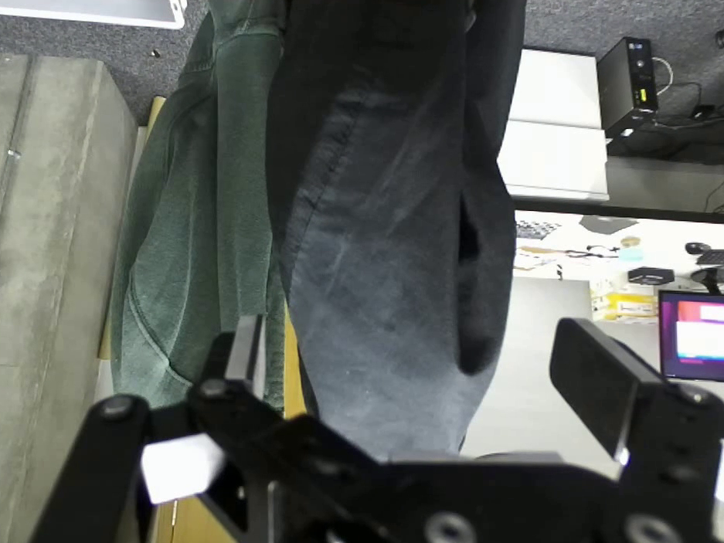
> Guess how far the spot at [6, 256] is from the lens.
1.90 m
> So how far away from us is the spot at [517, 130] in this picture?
2.04 m
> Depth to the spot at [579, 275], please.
2.55 m
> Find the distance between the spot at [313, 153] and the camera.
0.18 m
